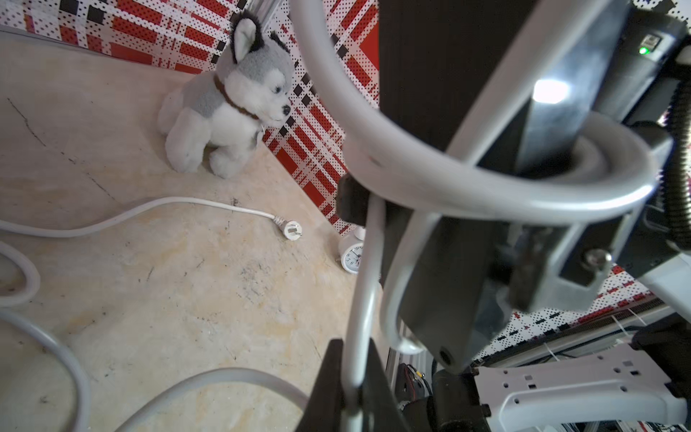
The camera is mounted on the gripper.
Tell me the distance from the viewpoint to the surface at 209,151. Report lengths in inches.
Around 16.8 inches.
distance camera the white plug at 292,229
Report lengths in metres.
Around 0.461 metres.
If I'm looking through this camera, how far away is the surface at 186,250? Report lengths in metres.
It's roughly 0.318 metres from the lens.
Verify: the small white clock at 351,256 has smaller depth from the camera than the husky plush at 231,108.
no
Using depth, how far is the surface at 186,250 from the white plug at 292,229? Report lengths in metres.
Roughly 0.179 metres in a straight line.
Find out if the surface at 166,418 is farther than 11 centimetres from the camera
yes
